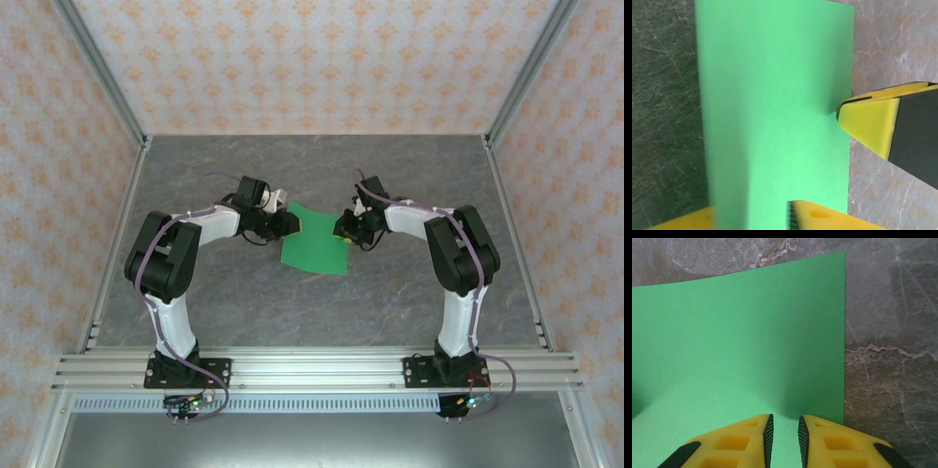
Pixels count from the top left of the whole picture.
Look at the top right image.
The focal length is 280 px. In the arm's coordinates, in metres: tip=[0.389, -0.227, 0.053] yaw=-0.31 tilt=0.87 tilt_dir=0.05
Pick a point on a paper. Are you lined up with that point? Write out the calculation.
Paper: at (773, 81)
Spot straight below the gripper: (700, 180)
Error right in the picture ≈ 0.045 m
Error up in the picture ≈ 0.040 m
Picture right, in the arm's axes = (cos(yaw), sin(yaw)) = (cos(-0.31), sin(-0.31)) = (0.952, -0.305)
Picture up, in the arm's axes = (-sin(yaw), cos(yaw)) = (0.305, 0.952)
Move = error right × picture right + error up × picture up = 0.045 × (0.952, -0.305) + 0.040 × (0.305, 0.952) = (0.055, 0.024) m
Target = tip + move = (0.389, -0.227) + (0.055, 0.024) = (0.444, -0.203) m
Distance to move = √(0.055² + 0.024²) = 0.060 m
Lined up (within 0.02 m)? 0.060 ≥ 0.02, so no
